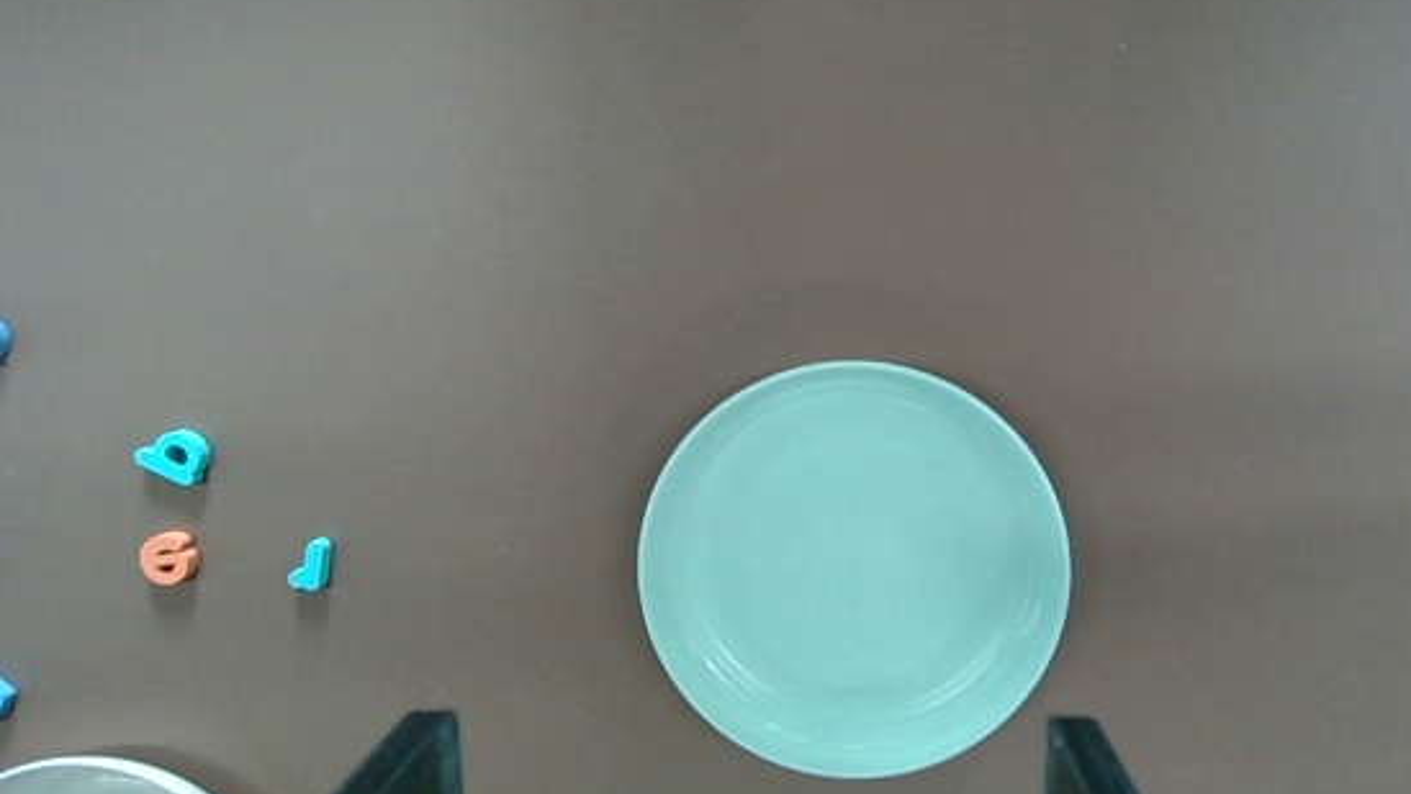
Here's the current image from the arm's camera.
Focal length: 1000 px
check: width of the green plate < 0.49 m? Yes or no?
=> yes
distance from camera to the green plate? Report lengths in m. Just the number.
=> 0.476
